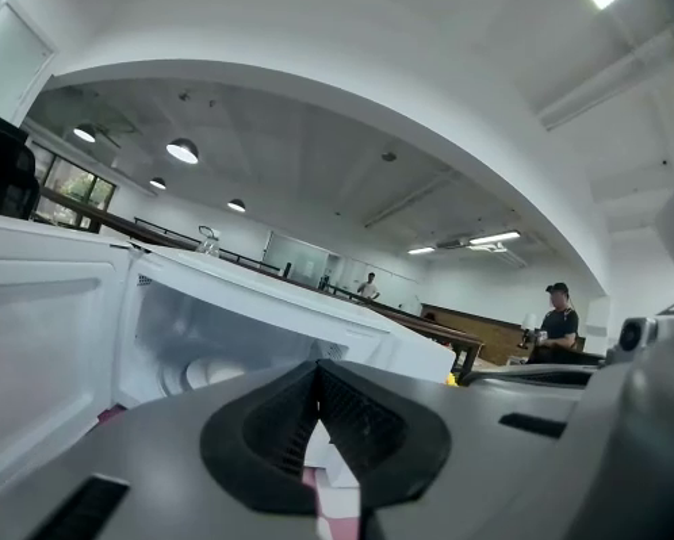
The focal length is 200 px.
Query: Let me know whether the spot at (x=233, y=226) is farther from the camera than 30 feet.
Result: no
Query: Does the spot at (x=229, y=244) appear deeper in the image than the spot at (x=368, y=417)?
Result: yes
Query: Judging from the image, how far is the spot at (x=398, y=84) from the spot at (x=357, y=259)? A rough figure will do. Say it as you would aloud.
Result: fifteen feet
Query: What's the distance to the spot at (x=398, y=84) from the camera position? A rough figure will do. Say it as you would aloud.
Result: three feet
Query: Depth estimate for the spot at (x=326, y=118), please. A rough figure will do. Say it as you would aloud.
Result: eight feet
